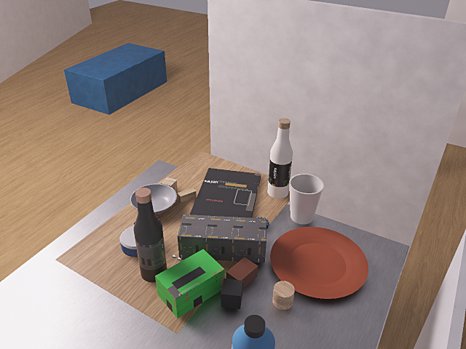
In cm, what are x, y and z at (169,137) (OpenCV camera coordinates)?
(-47.3, -27.3, 317.9)

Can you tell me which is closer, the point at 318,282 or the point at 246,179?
the point at 318,282

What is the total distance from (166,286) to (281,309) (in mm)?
246

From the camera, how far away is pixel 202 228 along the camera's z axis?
99.8 cm

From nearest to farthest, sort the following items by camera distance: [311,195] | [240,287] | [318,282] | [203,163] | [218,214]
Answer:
[240,287] → [318,282] → [311,195] → [218,214] → [203,163]

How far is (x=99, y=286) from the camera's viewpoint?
3.101 feet

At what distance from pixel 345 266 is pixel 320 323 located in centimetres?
17.3

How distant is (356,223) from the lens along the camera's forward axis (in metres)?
1.52

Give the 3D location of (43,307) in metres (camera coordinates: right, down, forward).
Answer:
(-0.398, 0.279, 0.899)

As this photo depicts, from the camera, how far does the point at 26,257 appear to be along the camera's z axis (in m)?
2.18

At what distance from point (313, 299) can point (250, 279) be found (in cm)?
14.3

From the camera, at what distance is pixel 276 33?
1.30 meters

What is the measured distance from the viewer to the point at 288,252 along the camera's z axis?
1027 millimetres

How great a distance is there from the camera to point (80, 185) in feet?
8.80

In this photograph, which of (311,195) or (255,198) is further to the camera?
(255,198)

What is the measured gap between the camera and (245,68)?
1422 millimetres

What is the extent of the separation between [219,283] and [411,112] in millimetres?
742

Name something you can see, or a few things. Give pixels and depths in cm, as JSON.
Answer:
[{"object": "box", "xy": [190, 283], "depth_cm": 87.6}, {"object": "cube", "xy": [231, 293], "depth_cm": 88.2}]
